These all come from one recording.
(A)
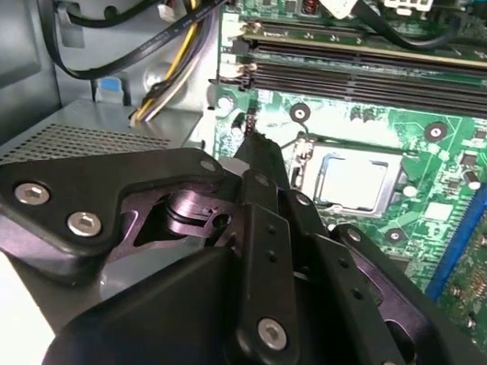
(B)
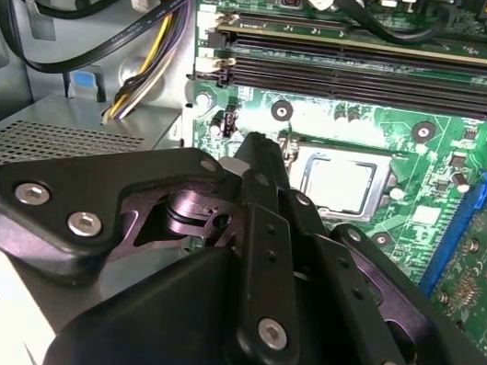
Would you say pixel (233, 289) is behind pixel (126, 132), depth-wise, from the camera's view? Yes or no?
No
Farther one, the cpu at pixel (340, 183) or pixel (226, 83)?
The cpu at pixel (340, 183)
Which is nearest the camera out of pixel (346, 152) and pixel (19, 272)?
Pixel (19, 272)
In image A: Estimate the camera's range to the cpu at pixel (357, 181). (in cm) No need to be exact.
Approx. 22 cm
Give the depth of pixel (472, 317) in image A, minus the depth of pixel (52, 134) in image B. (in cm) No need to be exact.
3 cm
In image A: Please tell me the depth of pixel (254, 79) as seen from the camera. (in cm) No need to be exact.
Approx. 20 cm
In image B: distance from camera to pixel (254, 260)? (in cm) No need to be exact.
Approx. 8 cm
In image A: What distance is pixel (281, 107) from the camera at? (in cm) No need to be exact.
Approx. 21 cm
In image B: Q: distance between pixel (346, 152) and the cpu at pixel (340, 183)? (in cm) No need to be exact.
Approx. 2 cm
